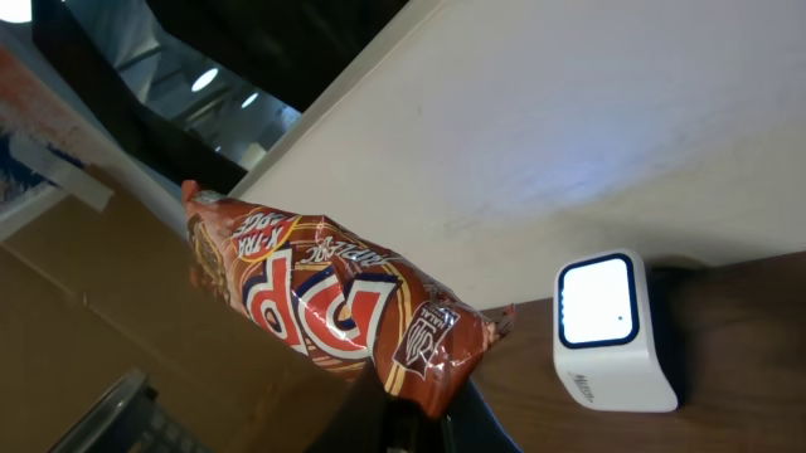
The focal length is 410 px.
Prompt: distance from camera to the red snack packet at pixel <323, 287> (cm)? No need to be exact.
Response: That's 9 cm.

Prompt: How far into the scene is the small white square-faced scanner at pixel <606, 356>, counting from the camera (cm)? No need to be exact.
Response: Around 33 cm.

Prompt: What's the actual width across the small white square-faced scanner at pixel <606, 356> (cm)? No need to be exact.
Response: Something like 8 cm.

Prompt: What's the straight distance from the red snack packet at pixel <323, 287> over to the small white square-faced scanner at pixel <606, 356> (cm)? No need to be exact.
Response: It comes to 31 cm.

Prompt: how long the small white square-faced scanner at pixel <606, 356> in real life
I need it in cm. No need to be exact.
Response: Best guess, 13 cm.

